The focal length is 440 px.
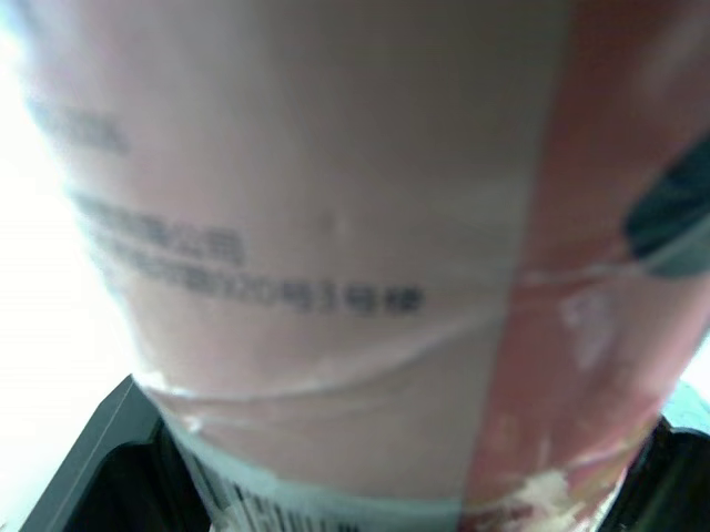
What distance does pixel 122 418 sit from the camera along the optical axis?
0.062m

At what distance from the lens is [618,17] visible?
0.144ft

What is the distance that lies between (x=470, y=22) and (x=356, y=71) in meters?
0.011

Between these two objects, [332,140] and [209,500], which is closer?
[332,140]

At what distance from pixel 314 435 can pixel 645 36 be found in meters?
0.058

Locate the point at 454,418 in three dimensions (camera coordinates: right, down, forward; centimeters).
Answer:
(1.2, 1.9, 5.3)

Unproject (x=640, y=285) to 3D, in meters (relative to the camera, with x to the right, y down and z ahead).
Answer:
(0.041, 0.003, 0.062)

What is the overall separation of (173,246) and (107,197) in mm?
11

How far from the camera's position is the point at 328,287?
0.161 feet

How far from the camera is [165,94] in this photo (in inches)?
1.71

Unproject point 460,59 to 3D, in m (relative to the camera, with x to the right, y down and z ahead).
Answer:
(0.010, -0.019, 0.039)

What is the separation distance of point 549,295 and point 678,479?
0.117 feet

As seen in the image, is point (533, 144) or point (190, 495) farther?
point (190, 495)

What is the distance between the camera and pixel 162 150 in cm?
4.6

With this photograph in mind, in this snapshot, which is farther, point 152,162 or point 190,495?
point 190,495

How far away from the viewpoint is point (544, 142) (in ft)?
0.147

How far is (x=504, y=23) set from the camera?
0.128ft

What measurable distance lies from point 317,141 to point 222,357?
31 millimetres

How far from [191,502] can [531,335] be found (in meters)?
0.056

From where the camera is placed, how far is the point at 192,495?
0.218ft

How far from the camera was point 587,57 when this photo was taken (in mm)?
42
